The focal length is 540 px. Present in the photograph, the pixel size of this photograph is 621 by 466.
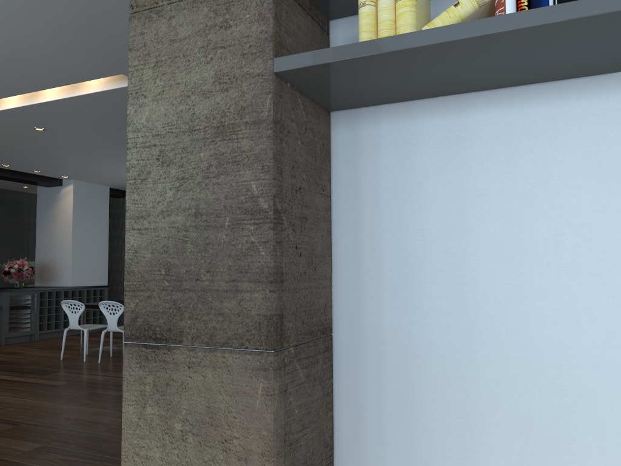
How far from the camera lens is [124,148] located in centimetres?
784

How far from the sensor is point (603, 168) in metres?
1.46

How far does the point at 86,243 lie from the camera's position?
1064 cm

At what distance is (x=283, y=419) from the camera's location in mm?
1423

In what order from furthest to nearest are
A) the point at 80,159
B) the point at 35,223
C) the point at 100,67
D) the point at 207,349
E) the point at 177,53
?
the point at 35,223
the point at 80,159
the point at 100,67
the point at 177,53
the point at 207,349

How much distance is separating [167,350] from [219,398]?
8.5 inches

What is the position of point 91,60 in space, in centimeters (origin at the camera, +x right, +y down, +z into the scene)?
(-185, -146, 455)

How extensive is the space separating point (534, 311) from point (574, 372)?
19 centimetres

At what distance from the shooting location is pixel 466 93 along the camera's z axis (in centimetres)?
163

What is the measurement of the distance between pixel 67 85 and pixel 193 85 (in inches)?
183

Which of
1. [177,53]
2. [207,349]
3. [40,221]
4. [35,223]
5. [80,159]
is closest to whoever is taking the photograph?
[207,349]

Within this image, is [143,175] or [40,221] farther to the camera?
[40,221]

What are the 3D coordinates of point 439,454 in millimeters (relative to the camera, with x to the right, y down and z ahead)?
(384, 657, 1595)

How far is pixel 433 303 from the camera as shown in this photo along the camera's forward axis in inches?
64.1

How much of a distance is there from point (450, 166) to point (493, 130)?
16 cm

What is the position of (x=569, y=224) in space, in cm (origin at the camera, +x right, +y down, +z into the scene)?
(72, -2, 149)

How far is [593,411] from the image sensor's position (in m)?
1.44

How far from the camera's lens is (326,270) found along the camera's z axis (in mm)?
1728

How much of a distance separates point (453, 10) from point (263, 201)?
0.67 m

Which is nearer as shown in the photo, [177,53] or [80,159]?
[177,53]

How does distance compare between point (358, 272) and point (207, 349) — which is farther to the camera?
point (358, 272)

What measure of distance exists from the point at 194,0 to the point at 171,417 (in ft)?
3.92

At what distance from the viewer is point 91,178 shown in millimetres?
10305
